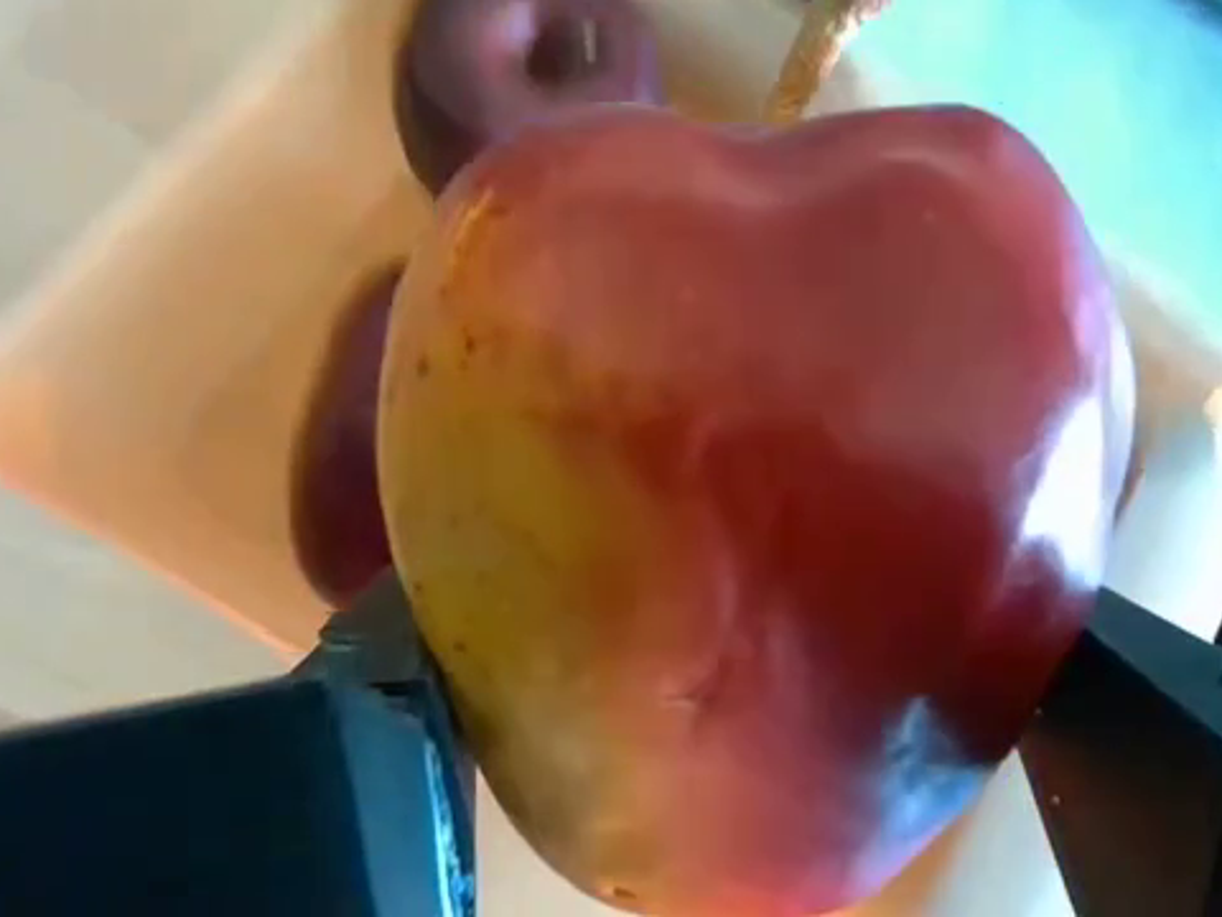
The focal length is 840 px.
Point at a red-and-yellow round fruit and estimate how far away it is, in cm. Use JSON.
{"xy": [744, 485], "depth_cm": 6.5}
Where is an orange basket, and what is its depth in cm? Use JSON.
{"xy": [110, 383], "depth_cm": 22.0}
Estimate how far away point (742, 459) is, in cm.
6.5
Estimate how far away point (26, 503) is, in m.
0.211
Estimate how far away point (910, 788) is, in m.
0.082
